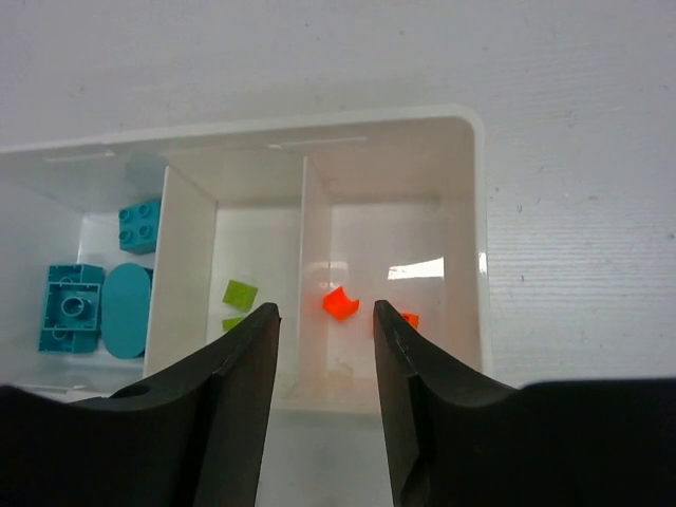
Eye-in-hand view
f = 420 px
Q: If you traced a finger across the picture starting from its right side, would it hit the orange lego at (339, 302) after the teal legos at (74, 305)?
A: no
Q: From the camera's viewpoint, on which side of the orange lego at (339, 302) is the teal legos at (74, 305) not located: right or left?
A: right
